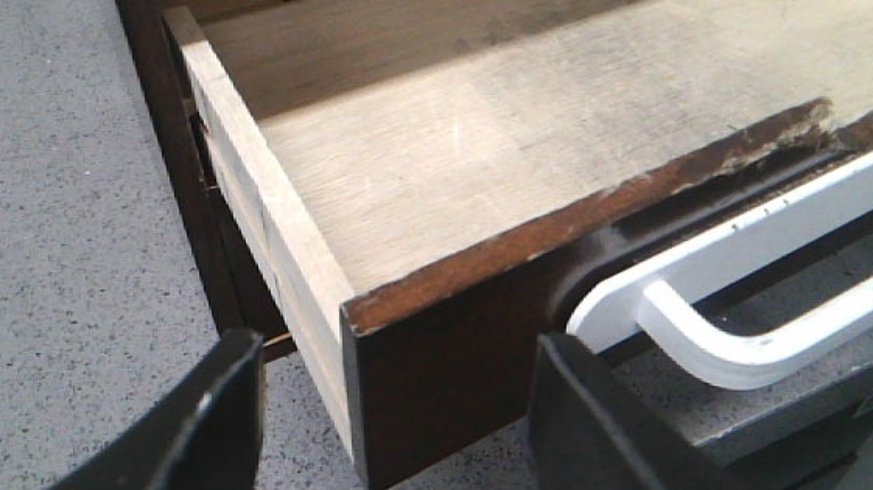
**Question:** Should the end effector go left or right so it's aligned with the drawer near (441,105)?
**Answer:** Right, that's it.

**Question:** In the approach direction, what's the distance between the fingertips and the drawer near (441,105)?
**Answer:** That'd be 20.6 centimetres.

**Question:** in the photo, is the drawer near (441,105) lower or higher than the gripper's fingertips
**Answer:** In the photo, the drawer near (441,105) appears higher than the gripper's fingertips.

